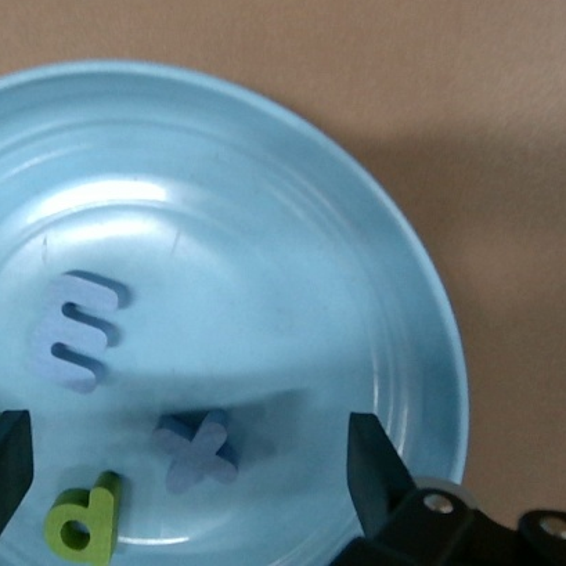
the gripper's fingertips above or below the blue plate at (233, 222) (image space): Below
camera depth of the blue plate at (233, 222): 16 cm
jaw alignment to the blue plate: Right 1 cm and up 7 cm
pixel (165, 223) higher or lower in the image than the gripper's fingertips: Higher
